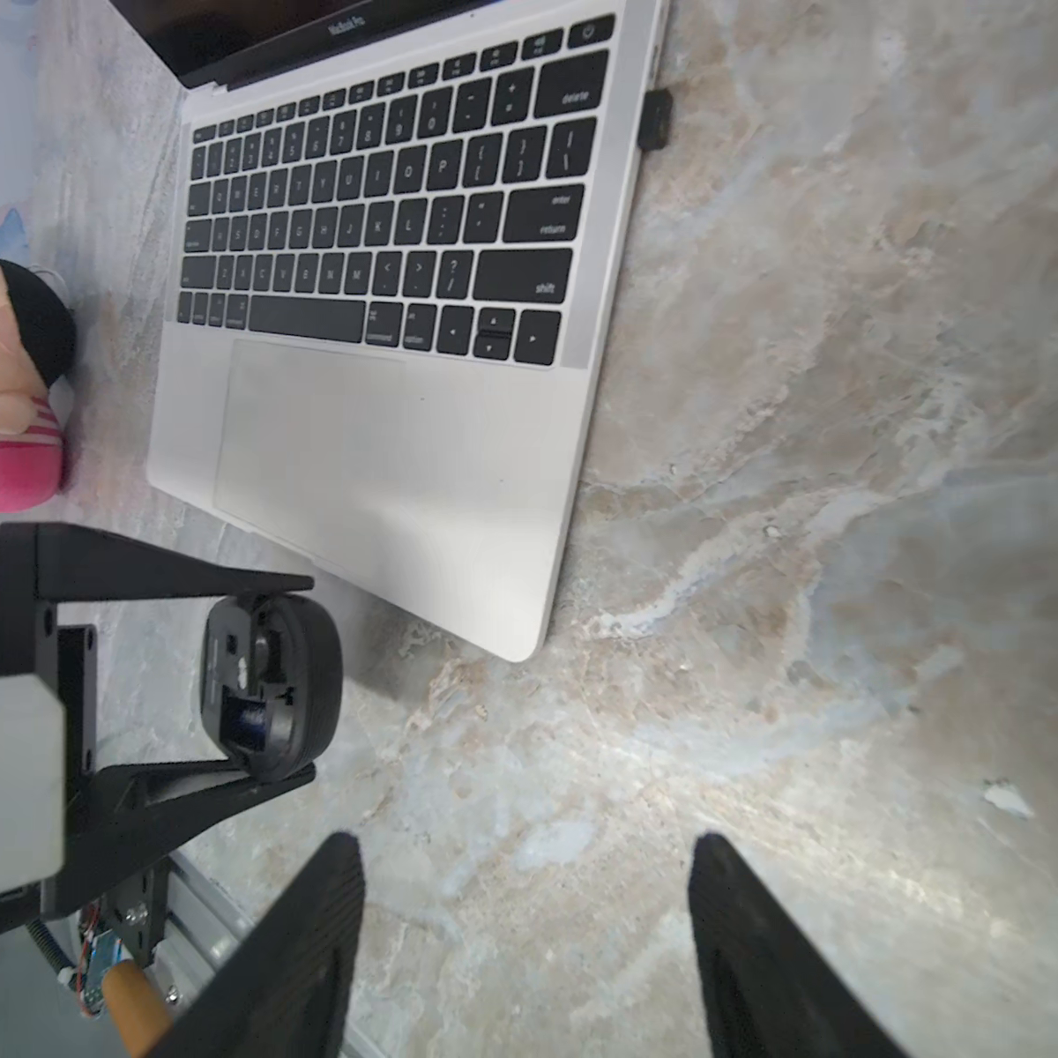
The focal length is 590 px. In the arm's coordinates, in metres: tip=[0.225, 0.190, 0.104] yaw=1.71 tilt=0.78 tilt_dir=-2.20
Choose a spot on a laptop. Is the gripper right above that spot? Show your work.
Laptop: at (406, 167)
Going straight down, the gripper lands at: (728, 730)
Error right in the picture ≈ -0.124 m
Error up in the picture ≈ 0.196 m
Picture right, in the arm's axes = (cos(yaw), sin(yaw)) = (cos(1.71), sin(1.71)) = (-0.139, 0.990)
Picture up, in the arm's axes = (-sin(yaw), cos(yaw)) = (-0.990, -0.139)
Move = error right × picture right + error up × picture up = -0.124 × (-0.139, 0.990) + 0.196 × (-0.990, -0.139) = (-0.177, -0.150) m
Goal = tip + move = (0.225, 0.190) + (-0.177, -0.150) = (0.048, 0.040) m
Length of the move = √((-0.177)² + (-0.150)²) = 0.232 m
Lined up (within 0.02 m)? 0.232 ≥ 0.02, so no
